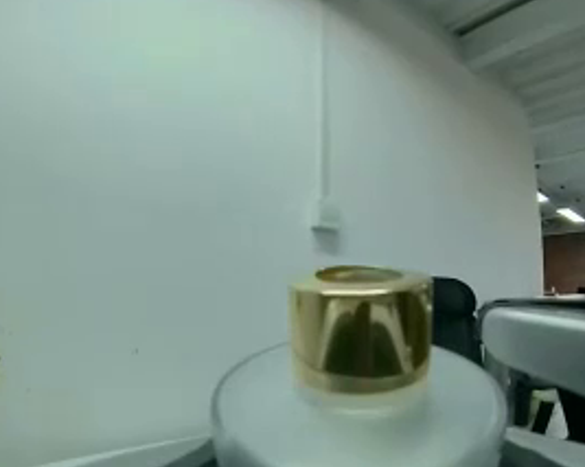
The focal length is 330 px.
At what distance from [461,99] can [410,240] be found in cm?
101.1

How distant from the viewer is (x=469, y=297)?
113.0 centimetres

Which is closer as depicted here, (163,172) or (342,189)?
(163,172)

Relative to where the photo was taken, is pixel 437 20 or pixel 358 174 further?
pixel 437 20

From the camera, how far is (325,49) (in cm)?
115.8

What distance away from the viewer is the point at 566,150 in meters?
2.83

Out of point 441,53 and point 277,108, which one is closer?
point 277,108

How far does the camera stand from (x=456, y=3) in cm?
152.1

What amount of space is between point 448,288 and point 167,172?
97.8 centimetres

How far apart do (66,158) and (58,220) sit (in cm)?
13.8

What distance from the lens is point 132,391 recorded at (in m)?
0.67

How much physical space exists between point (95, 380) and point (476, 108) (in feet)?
7.06

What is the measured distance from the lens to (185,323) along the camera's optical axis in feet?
2.51

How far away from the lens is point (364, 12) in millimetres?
1324

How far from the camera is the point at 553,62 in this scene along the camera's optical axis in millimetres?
1786

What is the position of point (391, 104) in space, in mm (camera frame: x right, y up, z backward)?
(391, 548, -1306)

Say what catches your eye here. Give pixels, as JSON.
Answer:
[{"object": "gold cap", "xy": [364, 332]}]

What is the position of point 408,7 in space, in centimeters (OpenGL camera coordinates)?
(55.7, 121.9, -153.5)
